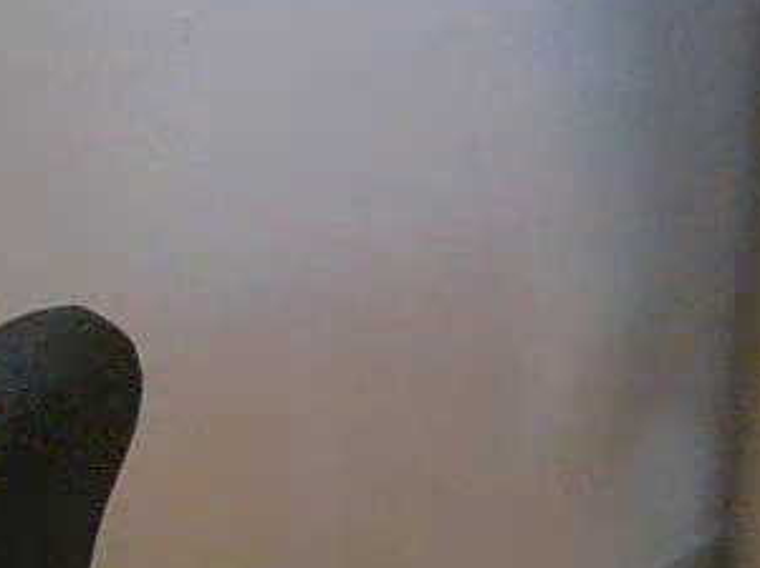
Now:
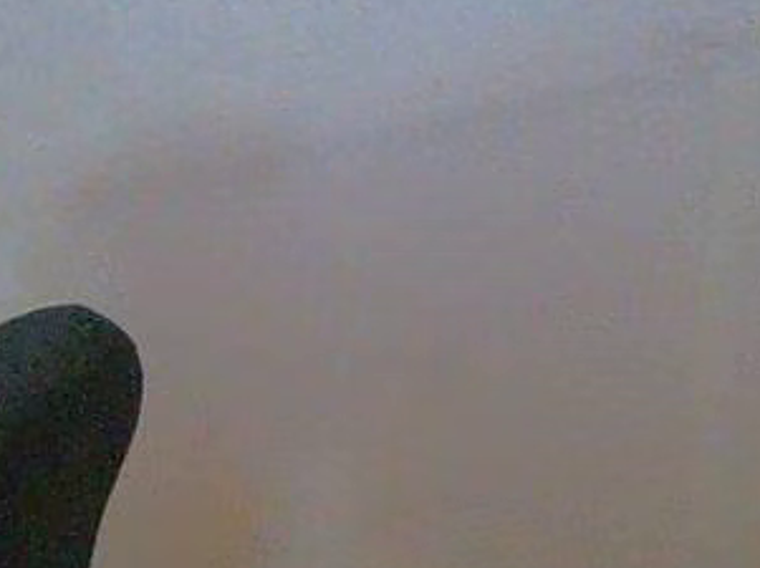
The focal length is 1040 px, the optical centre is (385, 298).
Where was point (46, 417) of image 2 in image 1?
on the gripper
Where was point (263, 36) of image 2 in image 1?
out of view
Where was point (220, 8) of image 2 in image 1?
out of view
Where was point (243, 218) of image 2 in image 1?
out of view
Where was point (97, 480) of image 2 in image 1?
on the gripper
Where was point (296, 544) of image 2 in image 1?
out of view
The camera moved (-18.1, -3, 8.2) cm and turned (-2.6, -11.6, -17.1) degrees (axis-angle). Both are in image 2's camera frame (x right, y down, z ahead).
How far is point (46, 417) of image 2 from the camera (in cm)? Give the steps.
Same point in image 1: it moves with the camera, so can't triangulate
Depth: about 8.0 cm
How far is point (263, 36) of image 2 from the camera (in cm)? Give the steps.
Same point in image 1: out of view, so can't triangulate
Depth: about 28.1 cm
